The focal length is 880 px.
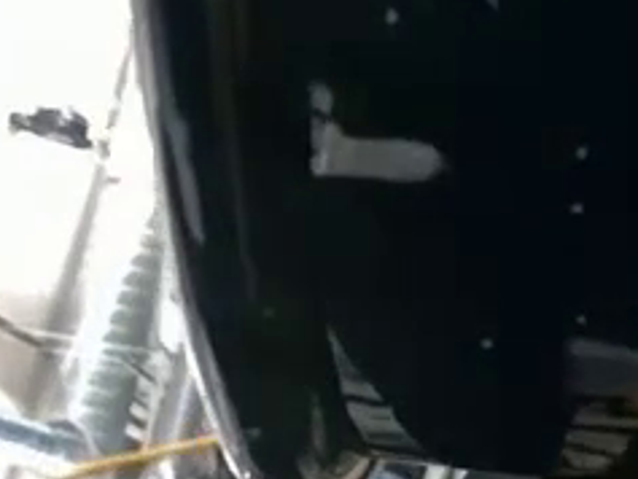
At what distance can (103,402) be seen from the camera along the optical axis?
4.032 meters

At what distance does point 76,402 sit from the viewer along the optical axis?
12.768ft

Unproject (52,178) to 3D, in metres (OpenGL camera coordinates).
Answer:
(-1.081, 0.240, -3.940)

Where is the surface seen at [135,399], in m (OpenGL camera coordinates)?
(-0.836, -0.762, -4.270)

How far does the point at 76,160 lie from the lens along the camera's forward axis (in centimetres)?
407.8

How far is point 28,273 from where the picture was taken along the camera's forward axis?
12.785 feet

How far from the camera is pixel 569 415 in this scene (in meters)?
0.064

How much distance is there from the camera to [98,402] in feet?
13.172

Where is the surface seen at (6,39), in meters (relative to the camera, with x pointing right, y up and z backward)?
(-1.098, 0.715, -3.487)

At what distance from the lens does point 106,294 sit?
3990 millimetres

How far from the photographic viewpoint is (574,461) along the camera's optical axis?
6.8cm

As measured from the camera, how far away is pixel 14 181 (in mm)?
3700
